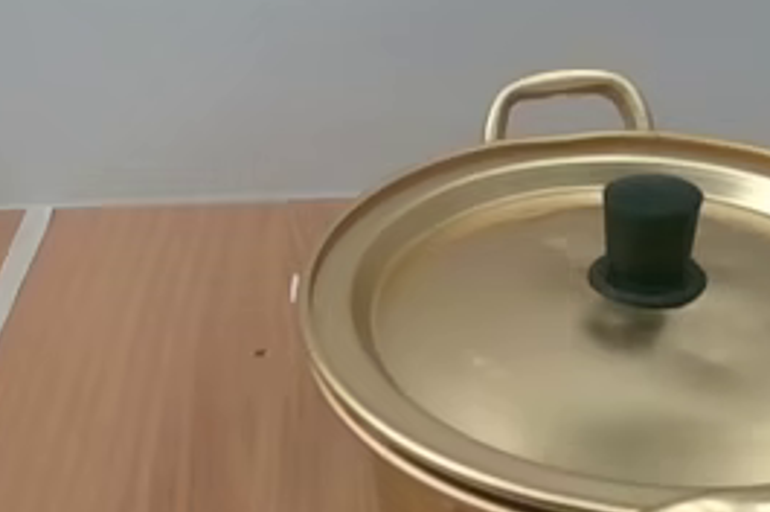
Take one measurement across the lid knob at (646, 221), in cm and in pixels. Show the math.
Actual span ≈ 3.1 cm
Edge pixels: (646, 176), (646, 306)
Span in pixels = 306 - 176 = 130 px
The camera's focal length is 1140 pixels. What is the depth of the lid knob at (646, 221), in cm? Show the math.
Distance from the camera = focal length * actual span / span in pixels = 1140 * 3.1 / 130 = 27.2 cm
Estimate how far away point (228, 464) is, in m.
0.349
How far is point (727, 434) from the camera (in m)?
0.235
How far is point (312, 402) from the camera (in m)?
0.373
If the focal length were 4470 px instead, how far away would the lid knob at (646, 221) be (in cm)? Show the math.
Distance from the camera = focal length * actual span / span in pixels = 4470 * 3.1 / 130 = 106.6 cm
